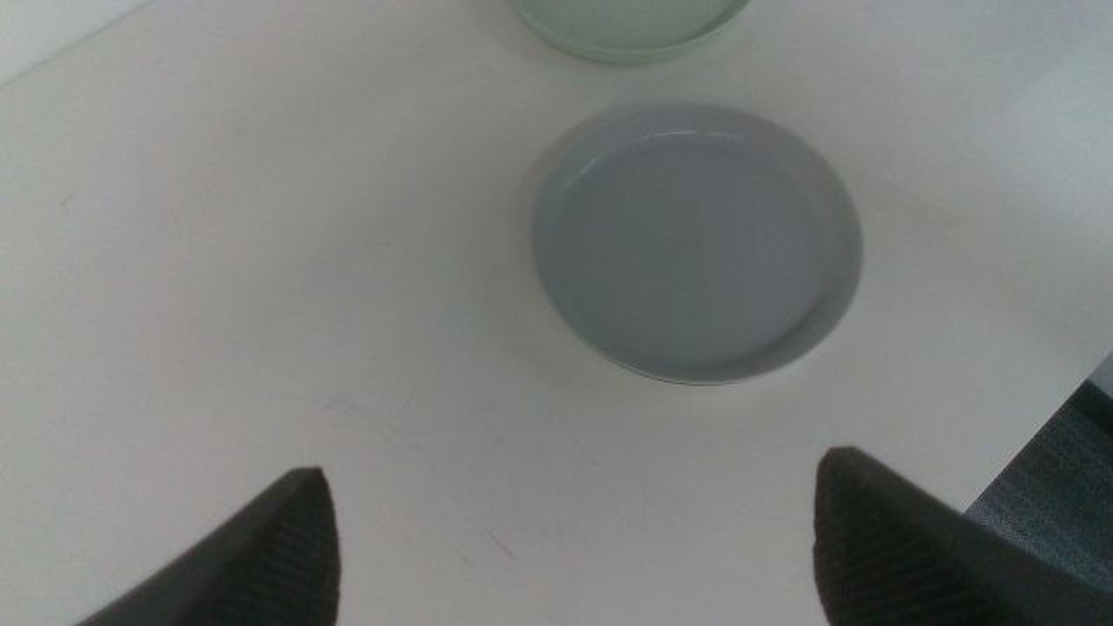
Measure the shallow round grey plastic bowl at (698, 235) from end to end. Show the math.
Physical span ≈ 17.9 cm
Edges: (534, 244), (861, 244)
Span in the image = 861 - 534 = 327 px
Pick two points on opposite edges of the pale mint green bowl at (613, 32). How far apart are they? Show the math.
Physical span ≈ 12.0 cm
Edges: (536, 32), (719, 32)
Span in the image = 719 - 536 = 183 px
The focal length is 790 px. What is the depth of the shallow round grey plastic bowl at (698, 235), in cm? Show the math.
Depth = focal length × physical span / span in the image = 790 × 17.9 / 327 = 43.2 cm
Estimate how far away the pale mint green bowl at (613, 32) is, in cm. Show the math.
Depth = focal length × physical span / span in the image = 790 × 12.0 / 183 = 51.8 cm
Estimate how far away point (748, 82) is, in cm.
50.9
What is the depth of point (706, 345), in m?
0.421
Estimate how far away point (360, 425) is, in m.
0.418
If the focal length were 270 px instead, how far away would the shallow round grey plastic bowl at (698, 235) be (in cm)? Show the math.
Depth = focal length × physical span / span in the image = 270 × 17.9 / 327 = 14.8 cm
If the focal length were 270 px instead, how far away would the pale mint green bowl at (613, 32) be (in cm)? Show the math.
Depth = focal length × physical span / span in the image = 270 × 12.0 / 183 = 17.7 cm
